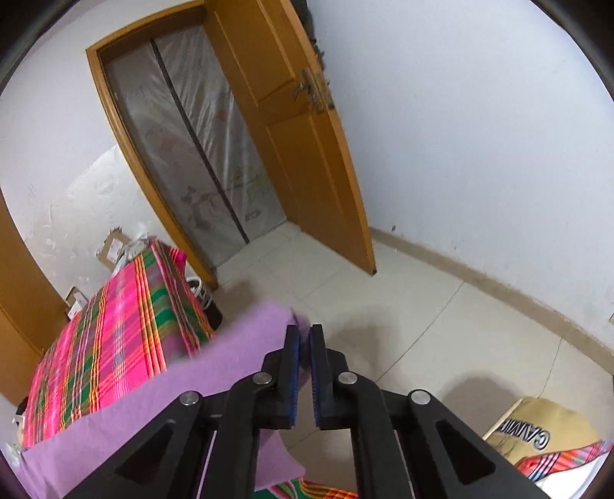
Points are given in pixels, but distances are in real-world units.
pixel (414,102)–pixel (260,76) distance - 78.3 cm.
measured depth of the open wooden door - 103.5 cm.
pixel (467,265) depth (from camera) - 86.6 cm.
